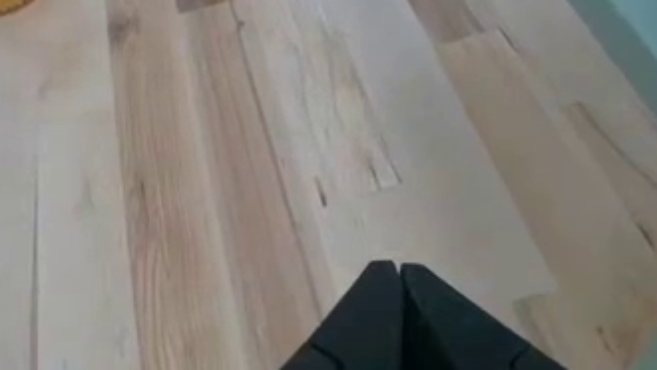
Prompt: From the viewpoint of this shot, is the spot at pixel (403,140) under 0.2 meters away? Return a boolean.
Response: False

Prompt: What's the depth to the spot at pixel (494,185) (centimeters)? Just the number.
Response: 29.2

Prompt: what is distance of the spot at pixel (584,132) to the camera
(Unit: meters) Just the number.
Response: 0.302

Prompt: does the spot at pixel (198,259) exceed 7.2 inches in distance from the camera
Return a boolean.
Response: True

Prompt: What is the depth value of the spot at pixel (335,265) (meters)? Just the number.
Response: 0.280

